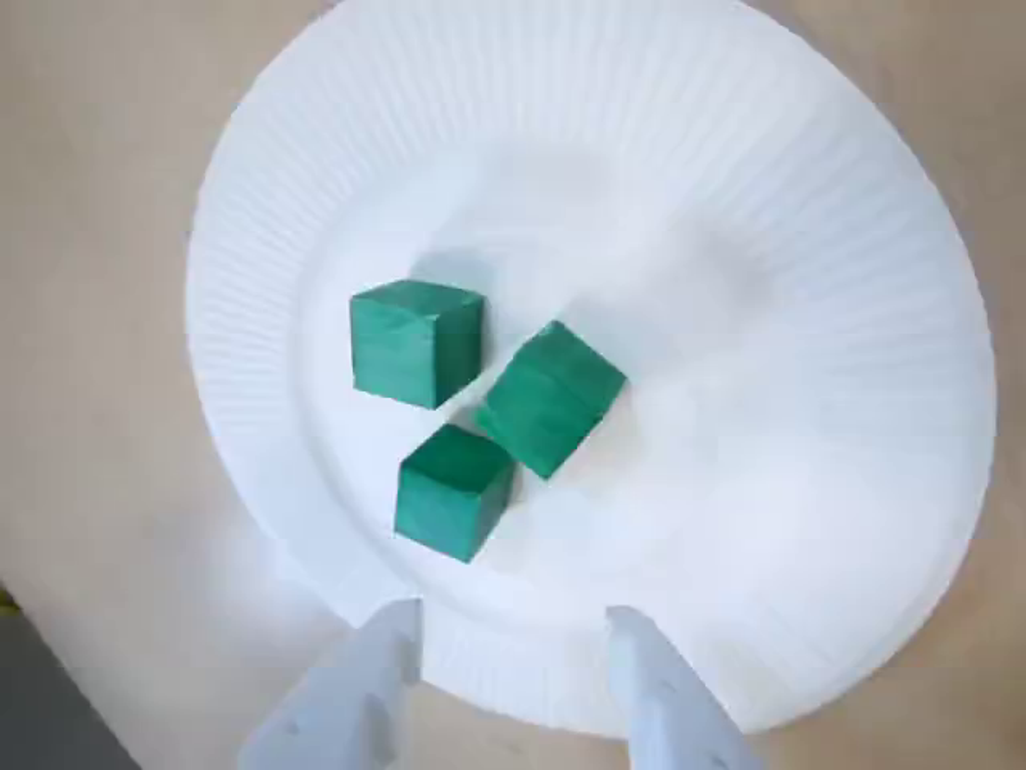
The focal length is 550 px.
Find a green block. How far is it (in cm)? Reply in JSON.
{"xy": [414, 329], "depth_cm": 12.7}
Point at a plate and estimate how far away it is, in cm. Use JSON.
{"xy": [670, 236], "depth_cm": 12.2}
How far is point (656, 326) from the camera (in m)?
0.131
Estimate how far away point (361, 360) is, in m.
0.136
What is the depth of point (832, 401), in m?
0.119
